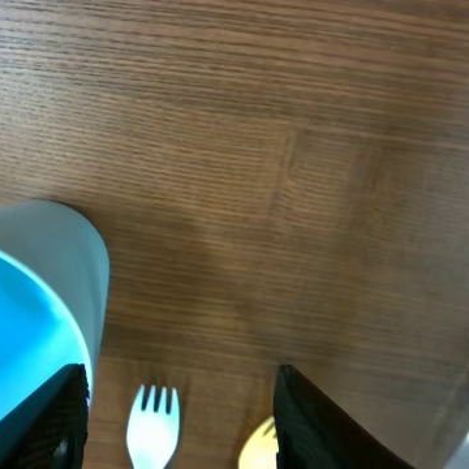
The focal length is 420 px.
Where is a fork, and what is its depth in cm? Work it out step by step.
Pixel: (154, 418)
Edges: (128, 427), (179, 427)
Size in pixels = 179 - 128 = 51 px
Actual size ≈ 2.5 cm
Distance from the camera = focal length * actual size / size in pixels = 420 * 2.5 / 51 = 20.6 cm
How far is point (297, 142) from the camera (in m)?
0.175
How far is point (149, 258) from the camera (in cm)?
19.0
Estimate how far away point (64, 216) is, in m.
0.169
